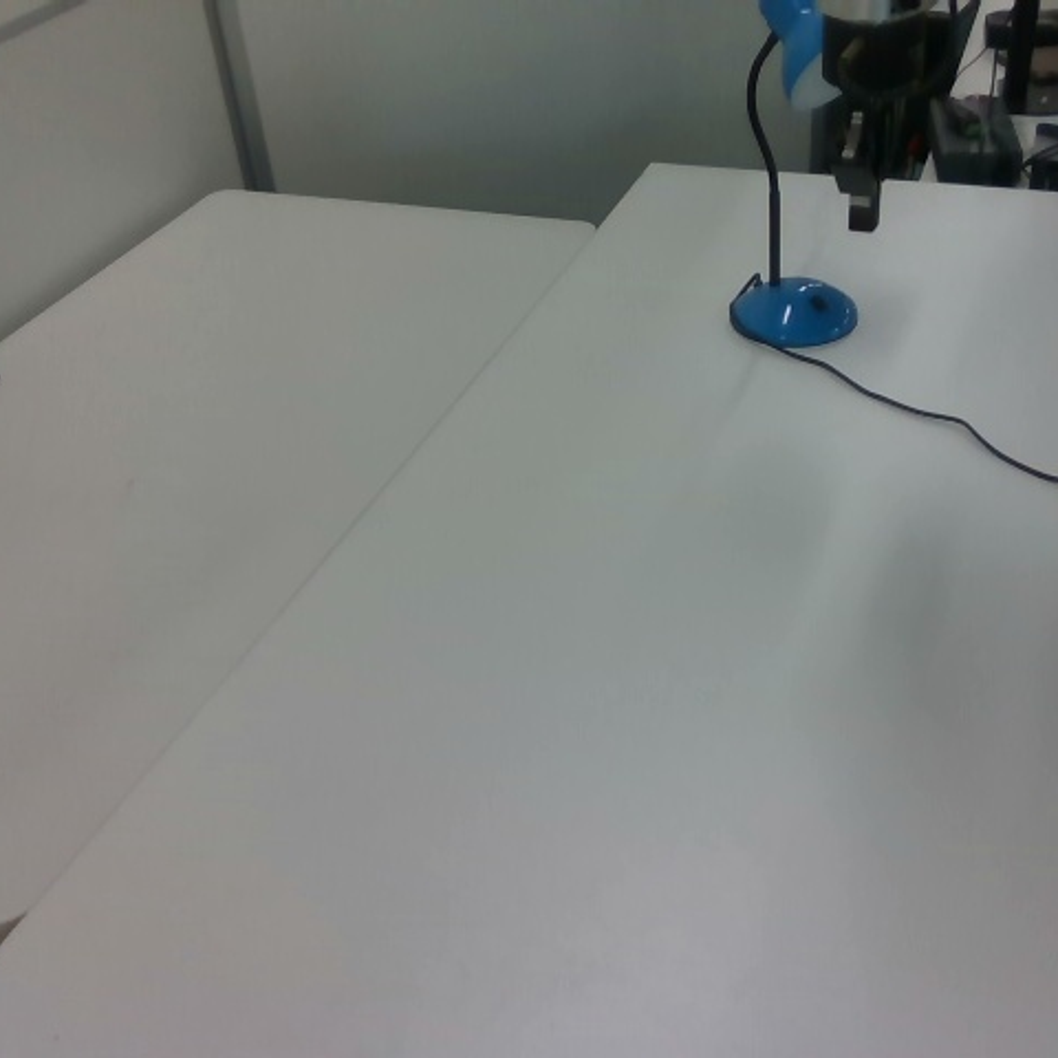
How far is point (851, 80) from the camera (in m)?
0.99
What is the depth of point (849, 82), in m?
0.99
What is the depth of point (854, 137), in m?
1.01
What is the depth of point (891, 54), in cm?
97.3
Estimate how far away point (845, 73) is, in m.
0.99
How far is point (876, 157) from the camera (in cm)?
104.3
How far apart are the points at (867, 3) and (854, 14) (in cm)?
1.2
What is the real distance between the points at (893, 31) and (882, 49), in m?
0.01
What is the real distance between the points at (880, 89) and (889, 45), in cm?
3.3
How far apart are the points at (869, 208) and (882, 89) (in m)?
0.11
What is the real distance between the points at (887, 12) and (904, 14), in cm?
1.4
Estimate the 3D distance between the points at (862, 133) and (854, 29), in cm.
7.4
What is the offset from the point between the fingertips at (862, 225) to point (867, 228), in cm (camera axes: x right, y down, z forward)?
0.0, 0.5, -1.6
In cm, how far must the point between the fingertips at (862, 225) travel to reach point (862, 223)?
1.9
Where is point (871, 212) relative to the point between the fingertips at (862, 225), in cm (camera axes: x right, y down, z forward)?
0.3, -0.6, -2.0
